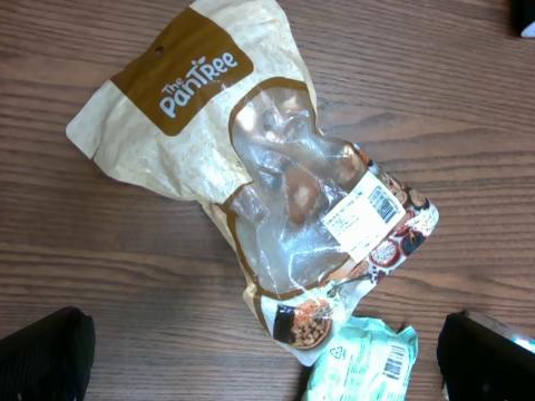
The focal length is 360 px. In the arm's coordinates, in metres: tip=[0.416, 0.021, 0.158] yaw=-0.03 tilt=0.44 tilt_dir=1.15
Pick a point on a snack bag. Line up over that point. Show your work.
Snack bag: pixel (196, 128)
Spot straight below the gripper: (221, 236)
Error right in the image ≈ -0.017 m
Error up in the image ≈ 0.068 m
Image right, in the arm's axes = (cos(yaw), sin(yaw)) = (cos(-0.03), sin(-0.03)) = (1.000, -0.030)
Image up, in the arm's axes = (-sin(yaw), cos(yaw)) = (0.030, 1.000)
Move = error right × image right + error up × image up = -0.017 × (1.000, -0.030) + 0.068 × (0.030, 1.000) = (-0.015, 0.069) m
Goal = tip + move = (0.416, 0.021) + (-0.015, 0.069) = (0.401, 0.090) m
Length of the move = √((-0.015)² + 0.069²) = 0.071 m
Lined up before moving (within 0.02 m)? 0.071 ≥ 0.02, so no
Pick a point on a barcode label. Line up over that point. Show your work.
Barcode label: pixel (397, 355)
Spot straight below the gripper: (221, 236)
Error right in the image ≈ 0.128 m
Error up in the image ≈ -0.087 m
Image right, in the arm's axes = (cos(yaw), sin(yaw)) = (cos(-0.03), sin(-0.03)) = (1.000, -0.030)
Image up, in the arm's axes = (-sin(yaw), cos(yaw)) = (0.030, 1.000)
Move = error right × image right + error up × image up = 0.128 × (1.000, -0.030) + (-0.087) × (0.030, 1.000) = (0.125, -0.091) m
Goal = tip + move = (0.416, 0.021) + (0.125, -0.091) = (0.541, -0.070) m
Length of the move = √(0.125² + (-0.091)²) = 0.155 m
Lined up before moving (within 0.02 m)? 0.155 ≥ 0.02, so no
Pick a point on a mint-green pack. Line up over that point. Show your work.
Mint-green pack: pixel (367, 360)
Spot straight below the gripper: (221, 236)
Error right in the image ≈ 0.104 m
Error up in the image ≈ -0.088 m
Image right, in the arm's axes = (cos(yaw), sin(yaw)) = (cos(-0.03), sin(-0.03)) = (1.000, -0.030)
Image up, in the arm's axes = (-sin(yaw), cos(yaw)) = (0.030, 1.000)
Move = error right × image right + error up × image up = 0.104 × (1.000, -0.030) + (-0.088) × (0.030, 1.000) = (0.101, -0.091) m
Goal = tip + move = (0.416, 0.021) + (0.101, -0.091) = (0.517, -0.070) m
Length of the move = √(0.101² + (-0.091)²) = 0.136 m
Lined up before moving (within 0.02 m)? 0.136 ≥ 0.02, so no
